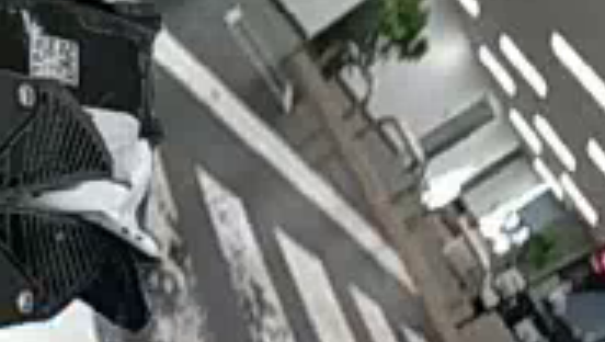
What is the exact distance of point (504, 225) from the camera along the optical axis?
26.057 feet

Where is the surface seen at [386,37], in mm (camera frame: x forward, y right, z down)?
(7962, 939, -1480)

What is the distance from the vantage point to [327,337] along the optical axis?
3.69m

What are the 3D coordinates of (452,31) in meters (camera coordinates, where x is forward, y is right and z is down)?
(7.919, 1.668, -1.553)

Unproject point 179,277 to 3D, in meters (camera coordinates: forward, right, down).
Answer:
(2.640, -0.451, 0.394)

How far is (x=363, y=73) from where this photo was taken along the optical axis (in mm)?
8044

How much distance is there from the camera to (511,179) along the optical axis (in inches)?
315.09

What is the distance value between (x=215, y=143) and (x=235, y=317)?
144.7cm

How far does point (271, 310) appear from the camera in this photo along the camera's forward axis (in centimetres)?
323.8

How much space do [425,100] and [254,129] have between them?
347.0 centimetres

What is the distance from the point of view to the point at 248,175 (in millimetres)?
4250

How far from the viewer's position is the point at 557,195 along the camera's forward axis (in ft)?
25.83

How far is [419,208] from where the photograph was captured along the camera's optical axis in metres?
7.95

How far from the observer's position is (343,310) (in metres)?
4.30

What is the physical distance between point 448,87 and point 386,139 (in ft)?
3.01
